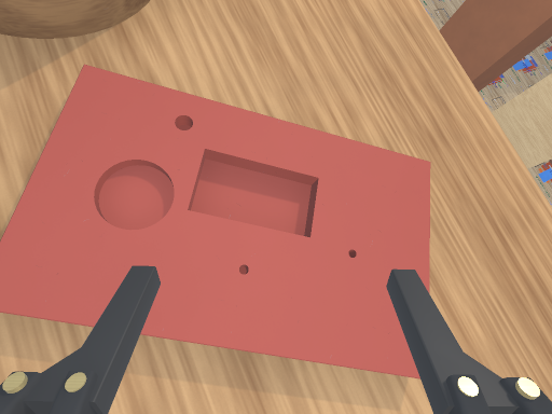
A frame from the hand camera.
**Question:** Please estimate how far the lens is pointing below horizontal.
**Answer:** 69°

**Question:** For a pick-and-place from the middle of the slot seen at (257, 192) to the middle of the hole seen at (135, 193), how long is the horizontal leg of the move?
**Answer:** 0.06 m

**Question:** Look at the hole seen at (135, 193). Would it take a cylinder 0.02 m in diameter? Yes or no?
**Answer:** Yes

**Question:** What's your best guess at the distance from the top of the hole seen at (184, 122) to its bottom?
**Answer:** 0.01 m

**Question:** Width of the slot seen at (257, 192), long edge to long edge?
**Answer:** 0.04 m

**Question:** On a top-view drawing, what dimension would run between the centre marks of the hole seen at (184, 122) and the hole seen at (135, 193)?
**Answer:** 0.05 m

